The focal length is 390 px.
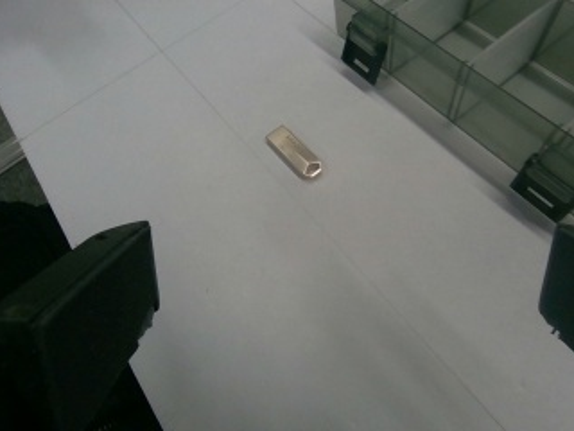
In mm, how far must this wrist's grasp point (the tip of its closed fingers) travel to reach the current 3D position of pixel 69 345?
71

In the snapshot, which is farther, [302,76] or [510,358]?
[302,76]

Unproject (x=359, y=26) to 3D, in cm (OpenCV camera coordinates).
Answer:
(3.8, -10.0, 20.3)

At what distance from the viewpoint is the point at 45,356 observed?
0.058 meters

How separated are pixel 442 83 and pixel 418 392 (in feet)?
0.465

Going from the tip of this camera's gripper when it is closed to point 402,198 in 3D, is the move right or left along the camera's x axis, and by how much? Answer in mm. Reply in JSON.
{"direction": "right", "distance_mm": 42}

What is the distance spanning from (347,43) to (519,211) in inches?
5.01

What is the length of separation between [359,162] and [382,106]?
3.9 centimetres

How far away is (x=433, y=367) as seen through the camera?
0.519ft

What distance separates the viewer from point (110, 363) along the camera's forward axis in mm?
74

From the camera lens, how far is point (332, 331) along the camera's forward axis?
0.563 ft

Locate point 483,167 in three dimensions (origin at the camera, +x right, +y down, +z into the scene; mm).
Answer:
(99, -24, 190)

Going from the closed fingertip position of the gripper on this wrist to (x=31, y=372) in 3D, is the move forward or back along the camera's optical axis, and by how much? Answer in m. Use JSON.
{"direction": "back", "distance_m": 0.054}

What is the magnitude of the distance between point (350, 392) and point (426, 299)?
52 millimetres

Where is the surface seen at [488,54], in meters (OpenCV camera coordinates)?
(0.091, -0.073, 0.170)

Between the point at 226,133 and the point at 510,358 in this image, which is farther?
the point at 226,133

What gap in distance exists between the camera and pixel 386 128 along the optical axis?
0.210 metres

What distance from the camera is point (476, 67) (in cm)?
17.0

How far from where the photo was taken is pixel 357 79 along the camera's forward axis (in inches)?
8.95

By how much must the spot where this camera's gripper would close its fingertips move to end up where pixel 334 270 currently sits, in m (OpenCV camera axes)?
(0.007, 0.019, 0.071)

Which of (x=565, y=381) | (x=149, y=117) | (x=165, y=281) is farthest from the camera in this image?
(x=149, y=117)

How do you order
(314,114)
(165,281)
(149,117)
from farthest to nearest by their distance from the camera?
(149,117) → (314,114) → (165,281)

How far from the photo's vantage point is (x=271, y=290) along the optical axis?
0.185 meters

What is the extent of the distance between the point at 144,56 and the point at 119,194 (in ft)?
0.345

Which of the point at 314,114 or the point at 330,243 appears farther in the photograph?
the point at 314,114

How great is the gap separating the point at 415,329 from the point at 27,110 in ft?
0.897

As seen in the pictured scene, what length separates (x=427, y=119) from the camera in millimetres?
207
